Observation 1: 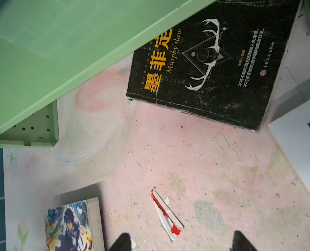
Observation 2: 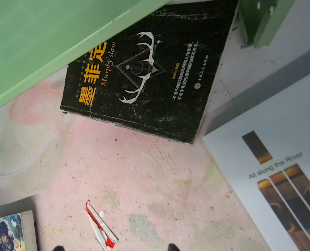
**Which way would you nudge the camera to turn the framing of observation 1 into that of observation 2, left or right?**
right

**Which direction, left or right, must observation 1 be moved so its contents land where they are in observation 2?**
left

